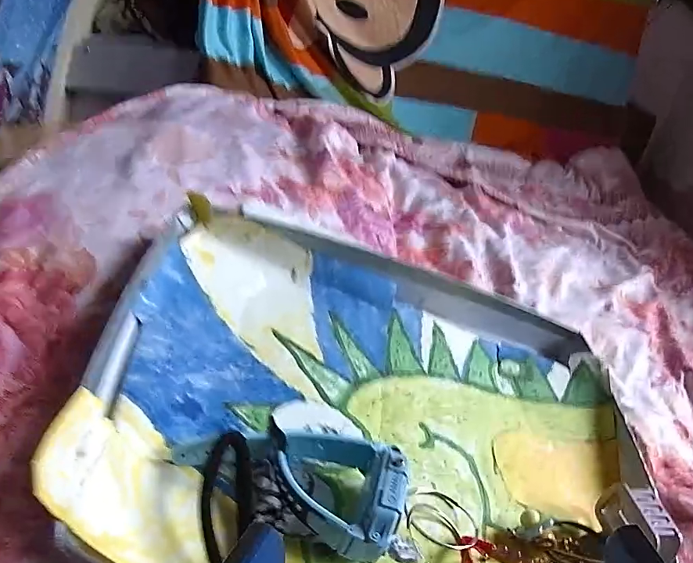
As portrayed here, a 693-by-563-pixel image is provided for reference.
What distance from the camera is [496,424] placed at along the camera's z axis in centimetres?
31.1

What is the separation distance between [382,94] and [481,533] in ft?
4.58

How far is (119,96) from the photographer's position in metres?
1.12

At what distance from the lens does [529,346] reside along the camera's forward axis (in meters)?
0.39

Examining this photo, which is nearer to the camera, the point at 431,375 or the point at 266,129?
the point at 431,375

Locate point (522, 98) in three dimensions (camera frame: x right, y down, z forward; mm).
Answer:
(549, -650, 1478)

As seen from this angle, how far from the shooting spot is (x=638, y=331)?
591 millimetres

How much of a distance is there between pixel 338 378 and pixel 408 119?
1.35 meters

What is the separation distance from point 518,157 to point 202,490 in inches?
57.92

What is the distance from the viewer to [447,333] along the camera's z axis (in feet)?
1.20

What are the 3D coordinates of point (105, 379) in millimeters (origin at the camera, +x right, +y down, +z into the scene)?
(-119, 39, 211)

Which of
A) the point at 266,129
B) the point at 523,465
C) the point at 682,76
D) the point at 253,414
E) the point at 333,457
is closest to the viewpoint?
the point at 333,457

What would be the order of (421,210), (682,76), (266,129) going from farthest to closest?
(682,76), (421,210), (266,129)

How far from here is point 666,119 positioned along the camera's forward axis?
1588 millimetres

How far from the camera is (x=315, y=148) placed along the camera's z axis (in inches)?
22.45

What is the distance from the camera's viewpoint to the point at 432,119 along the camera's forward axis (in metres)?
1.50

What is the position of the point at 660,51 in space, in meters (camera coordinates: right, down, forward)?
(1.127, -1.010, 1.460)

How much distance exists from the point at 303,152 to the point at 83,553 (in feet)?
1.64

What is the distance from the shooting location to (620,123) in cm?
146.0

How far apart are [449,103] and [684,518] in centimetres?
144.3

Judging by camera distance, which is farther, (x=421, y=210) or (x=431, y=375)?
(x=421, y=210)

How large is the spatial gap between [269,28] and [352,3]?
0.31 meters

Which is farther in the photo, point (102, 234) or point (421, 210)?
point (421, 210)
